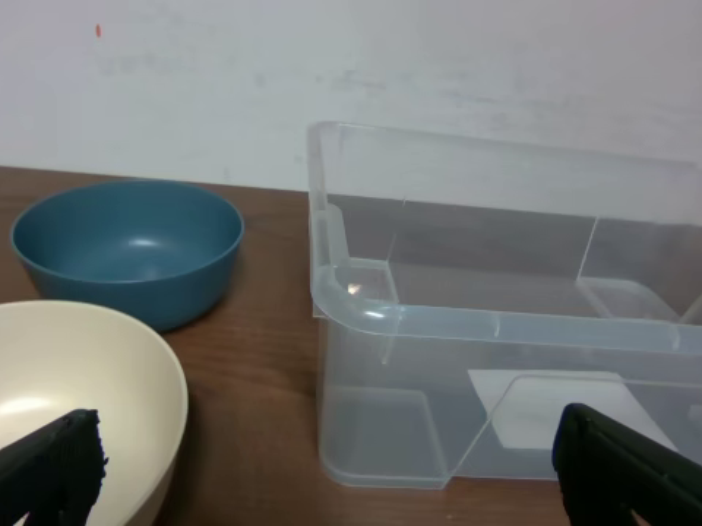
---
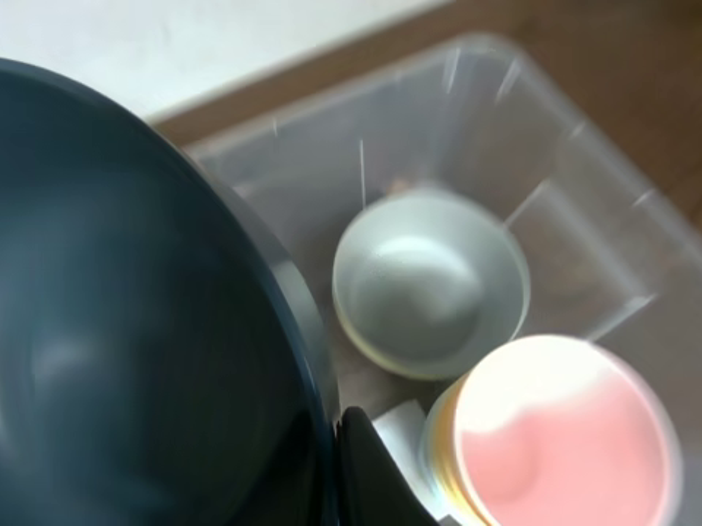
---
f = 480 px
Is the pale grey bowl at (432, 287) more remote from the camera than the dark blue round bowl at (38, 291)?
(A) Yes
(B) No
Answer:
(A) Yes
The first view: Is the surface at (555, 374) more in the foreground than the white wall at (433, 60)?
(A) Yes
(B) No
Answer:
(A) Yes
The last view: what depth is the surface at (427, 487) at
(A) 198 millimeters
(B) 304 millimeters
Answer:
(B) 304 millimeters
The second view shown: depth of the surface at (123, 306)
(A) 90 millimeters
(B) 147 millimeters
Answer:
(B) 147 millimeters
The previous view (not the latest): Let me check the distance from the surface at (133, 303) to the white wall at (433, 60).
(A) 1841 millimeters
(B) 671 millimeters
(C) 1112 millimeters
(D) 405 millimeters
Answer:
(D) 405 millimeters
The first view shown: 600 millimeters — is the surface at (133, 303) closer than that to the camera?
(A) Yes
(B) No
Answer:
(A) Yes
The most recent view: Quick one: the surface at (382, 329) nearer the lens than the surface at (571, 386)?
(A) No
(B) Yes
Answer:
(A) No
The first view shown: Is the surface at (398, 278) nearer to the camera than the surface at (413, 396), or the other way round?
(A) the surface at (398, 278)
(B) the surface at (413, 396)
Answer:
(B) the surface at (413, 396)
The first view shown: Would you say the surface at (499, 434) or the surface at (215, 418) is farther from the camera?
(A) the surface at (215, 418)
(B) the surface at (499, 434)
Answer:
(A) the surface at (215, 418)
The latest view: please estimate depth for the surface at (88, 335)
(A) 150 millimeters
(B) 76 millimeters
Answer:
(A) 150 millimeters
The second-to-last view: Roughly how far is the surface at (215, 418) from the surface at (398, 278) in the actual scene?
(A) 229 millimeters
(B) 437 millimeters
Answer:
(A) 229 millimeters
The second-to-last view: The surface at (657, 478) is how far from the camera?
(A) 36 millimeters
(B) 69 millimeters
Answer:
(B) 69 millimeters
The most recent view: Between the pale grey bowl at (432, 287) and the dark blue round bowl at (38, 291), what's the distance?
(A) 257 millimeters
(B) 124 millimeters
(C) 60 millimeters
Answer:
(A) 257 millimeters
